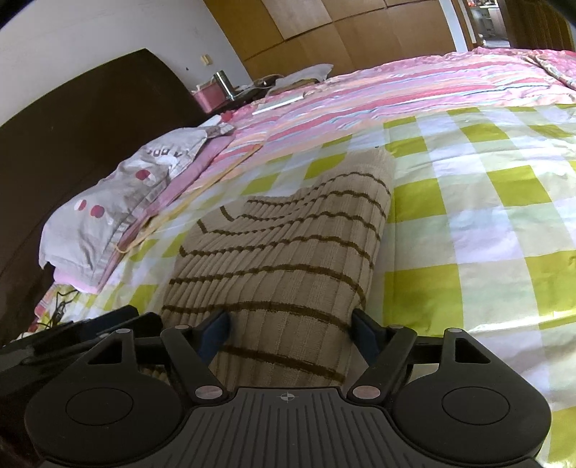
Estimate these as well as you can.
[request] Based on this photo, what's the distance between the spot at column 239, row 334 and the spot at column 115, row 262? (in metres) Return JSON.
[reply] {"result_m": 0.461}
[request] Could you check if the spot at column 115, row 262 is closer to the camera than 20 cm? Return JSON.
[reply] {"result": false}
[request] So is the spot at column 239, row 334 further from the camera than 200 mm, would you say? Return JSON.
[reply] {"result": false}
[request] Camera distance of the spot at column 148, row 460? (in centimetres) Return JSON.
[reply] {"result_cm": 3.3}
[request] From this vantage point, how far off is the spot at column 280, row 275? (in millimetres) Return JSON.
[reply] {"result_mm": 133}
